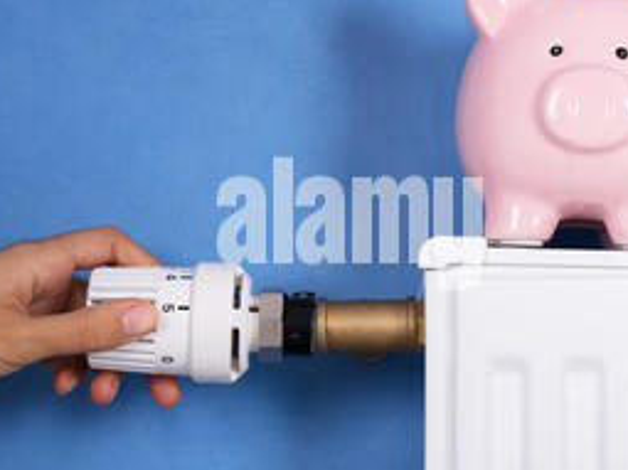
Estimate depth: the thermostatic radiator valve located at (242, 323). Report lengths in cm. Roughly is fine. 62 cm
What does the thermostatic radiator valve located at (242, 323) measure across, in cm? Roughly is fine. 5 cm
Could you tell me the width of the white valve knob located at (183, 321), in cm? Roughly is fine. 5 cm
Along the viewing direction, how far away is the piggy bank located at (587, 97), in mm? 586 mm
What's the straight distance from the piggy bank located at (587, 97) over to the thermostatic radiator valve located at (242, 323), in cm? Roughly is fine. 18 cm
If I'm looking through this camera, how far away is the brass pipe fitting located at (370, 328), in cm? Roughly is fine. 64 cm
